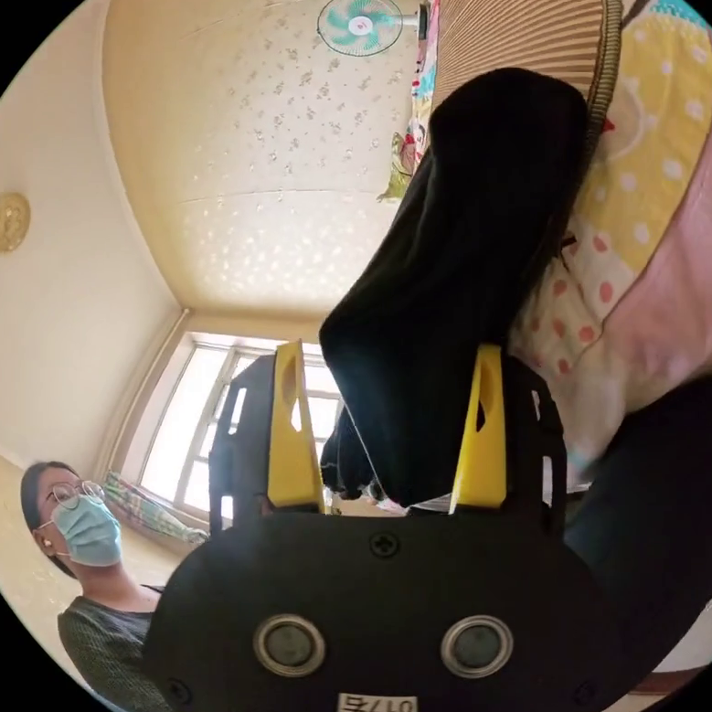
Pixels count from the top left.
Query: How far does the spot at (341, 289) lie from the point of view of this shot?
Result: About 2.39 m from the camera.
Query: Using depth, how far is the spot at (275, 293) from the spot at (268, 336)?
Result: 0.47 m or so.
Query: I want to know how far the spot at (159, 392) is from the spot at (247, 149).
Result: That's roughly 2.48 m.
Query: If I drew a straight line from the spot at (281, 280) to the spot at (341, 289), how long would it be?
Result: It comes to 0.60 m.
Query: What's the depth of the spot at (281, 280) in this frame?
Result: About 2.39 m.
